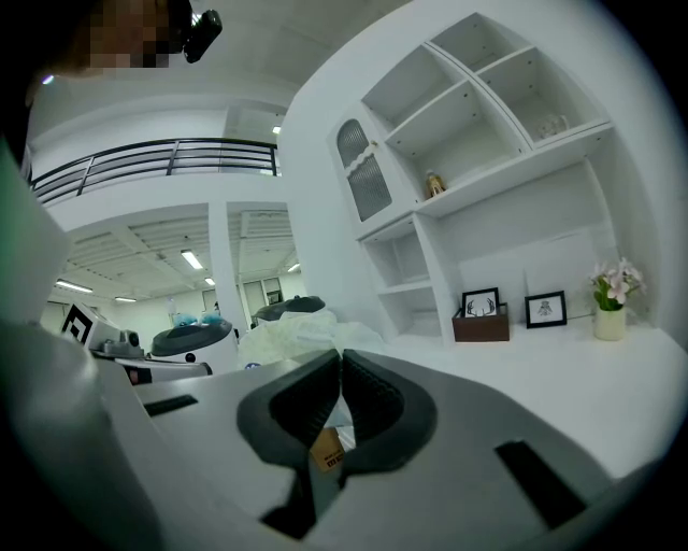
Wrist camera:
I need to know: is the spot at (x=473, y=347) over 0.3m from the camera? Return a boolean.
True
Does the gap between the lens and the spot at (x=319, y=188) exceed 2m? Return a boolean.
False
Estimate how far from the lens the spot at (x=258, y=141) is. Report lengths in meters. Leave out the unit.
2.11
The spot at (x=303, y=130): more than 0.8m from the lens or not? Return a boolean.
True
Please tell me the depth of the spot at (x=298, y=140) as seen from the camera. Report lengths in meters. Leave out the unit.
1.59
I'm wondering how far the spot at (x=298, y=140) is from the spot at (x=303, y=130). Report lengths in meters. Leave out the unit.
0.16
